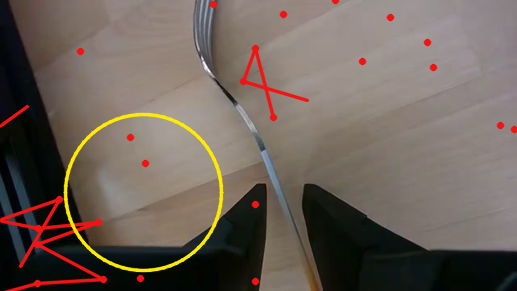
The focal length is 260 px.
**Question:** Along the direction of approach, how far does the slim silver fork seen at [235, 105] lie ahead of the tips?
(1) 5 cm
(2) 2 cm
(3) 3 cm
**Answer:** 2

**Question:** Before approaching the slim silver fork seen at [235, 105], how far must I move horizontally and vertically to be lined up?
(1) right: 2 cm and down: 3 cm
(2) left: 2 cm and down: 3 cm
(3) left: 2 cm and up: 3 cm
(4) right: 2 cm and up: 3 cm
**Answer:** 3

